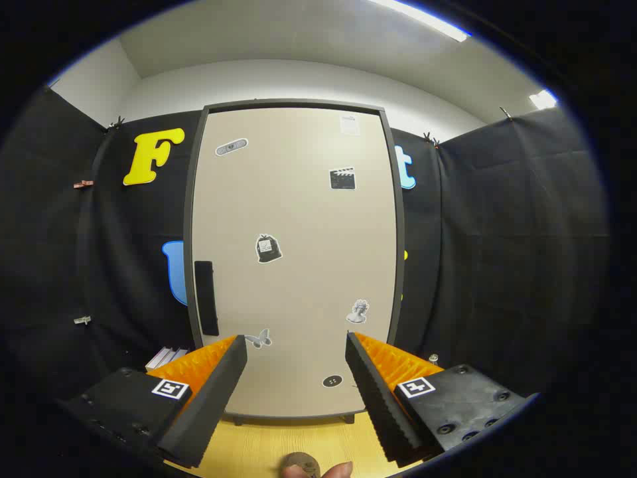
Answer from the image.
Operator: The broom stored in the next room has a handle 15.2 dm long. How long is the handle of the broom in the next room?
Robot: 15.2 dm
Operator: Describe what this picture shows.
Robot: A wide-angle view past two black and orange gripper fingers shows a pale panel with a dark frame and several stickers, set against black curtains with colourful letters.
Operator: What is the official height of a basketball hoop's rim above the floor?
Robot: 10 feet (about 3.05 m)
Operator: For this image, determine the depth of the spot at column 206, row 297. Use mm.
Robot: 322 mm
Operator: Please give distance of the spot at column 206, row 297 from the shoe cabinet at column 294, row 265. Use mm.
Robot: 166 mm
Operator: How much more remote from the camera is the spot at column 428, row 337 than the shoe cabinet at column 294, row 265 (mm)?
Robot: 617 mm
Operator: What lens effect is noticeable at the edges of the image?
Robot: Fisheye distortion with dark corners
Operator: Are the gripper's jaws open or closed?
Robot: The gripper's jaws are open.
